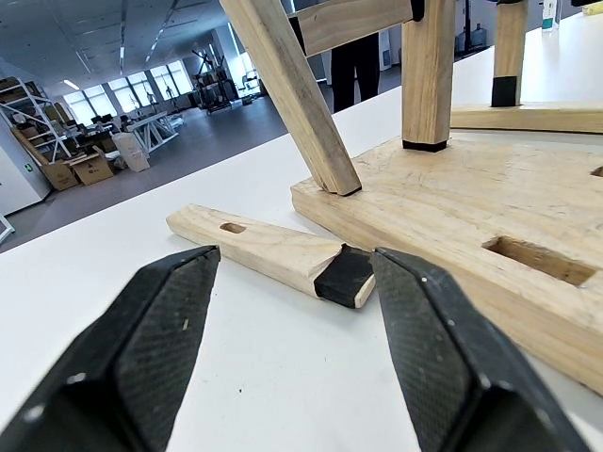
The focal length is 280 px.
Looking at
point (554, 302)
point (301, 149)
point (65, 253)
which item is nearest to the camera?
point (554, 302)

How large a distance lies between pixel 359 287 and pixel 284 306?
0.050m

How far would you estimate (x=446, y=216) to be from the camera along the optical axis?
0.162 metres

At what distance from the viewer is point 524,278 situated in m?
0.116

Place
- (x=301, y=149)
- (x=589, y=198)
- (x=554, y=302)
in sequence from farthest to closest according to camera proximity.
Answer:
(x=301, y=149) → (x=589, y=198) → (x=554, y=302)

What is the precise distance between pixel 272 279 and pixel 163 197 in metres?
0.306

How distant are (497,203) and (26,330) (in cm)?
34.6

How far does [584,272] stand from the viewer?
112mm

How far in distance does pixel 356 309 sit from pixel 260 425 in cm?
7.1

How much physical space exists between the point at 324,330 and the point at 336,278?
0.028 meters

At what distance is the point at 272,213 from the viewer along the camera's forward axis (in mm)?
285

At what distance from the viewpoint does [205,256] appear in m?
0.090

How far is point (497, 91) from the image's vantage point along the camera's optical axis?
29.2 cm

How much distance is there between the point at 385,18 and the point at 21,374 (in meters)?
0.345

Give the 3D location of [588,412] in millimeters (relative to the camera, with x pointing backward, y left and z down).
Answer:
(-95, -98, 59)

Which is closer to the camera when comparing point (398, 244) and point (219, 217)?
point (398, 244)

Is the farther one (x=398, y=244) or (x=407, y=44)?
(x=407, y=44)

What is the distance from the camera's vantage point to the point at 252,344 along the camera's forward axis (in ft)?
0.507

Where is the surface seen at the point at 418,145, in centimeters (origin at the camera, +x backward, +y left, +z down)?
(-25.0, -10.3, -8.4)

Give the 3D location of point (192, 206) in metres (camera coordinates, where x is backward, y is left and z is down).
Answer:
(-0.295, 0.113, -0.035)

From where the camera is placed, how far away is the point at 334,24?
187 mm

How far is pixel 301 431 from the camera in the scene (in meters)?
0.114

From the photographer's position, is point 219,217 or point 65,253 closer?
point 219,217
